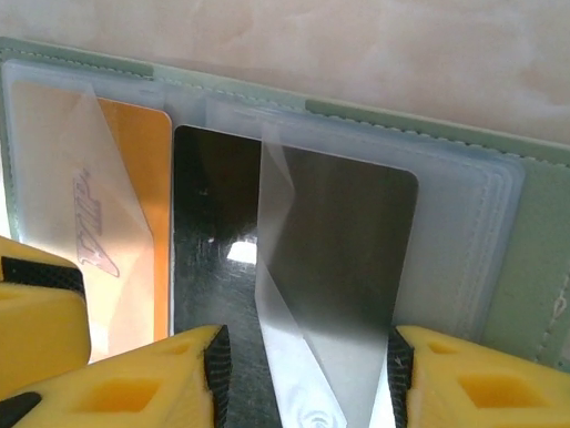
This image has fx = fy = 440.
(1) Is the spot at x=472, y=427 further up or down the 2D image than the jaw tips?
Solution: Down
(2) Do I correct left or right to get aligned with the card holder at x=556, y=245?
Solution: Right
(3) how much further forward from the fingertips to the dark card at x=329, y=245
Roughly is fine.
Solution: 1 centimetre
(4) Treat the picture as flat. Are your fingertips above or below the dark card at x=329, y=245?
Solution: Below
